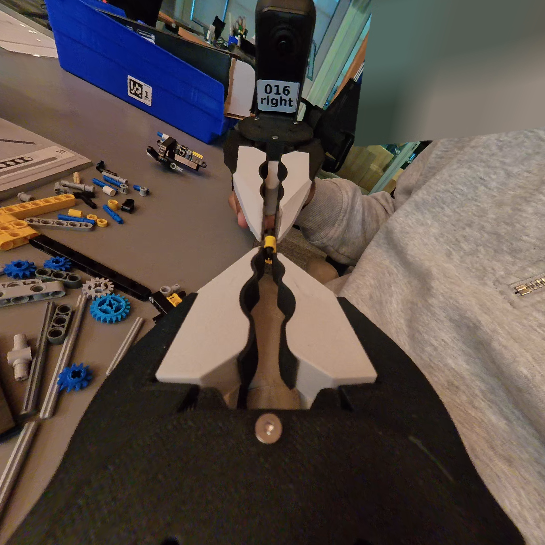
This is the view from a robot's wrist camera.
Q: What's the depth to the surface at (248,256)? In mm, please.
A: The surface at (248,256) lies at roughly 122 mm from the camera.
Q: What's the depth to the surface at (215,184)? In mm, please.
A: The surface at (215,184) lies at roughly 353 mm from the camera.
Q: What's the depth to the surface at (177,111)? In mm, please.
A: The surface at (177,111) lies at roughly 418 mm from the camera.
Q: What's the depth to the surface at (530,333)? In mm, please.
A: The surface at (530,333) lies at roughly 126 mm from the camera.
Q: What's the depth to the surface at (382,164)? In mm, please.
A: The surface at (382,164) lies at roughly 3857 mm from the camera.
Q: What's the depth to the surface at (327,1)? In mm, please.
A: The surface at (327,1) lies at roughly 4358 mm from the camera.
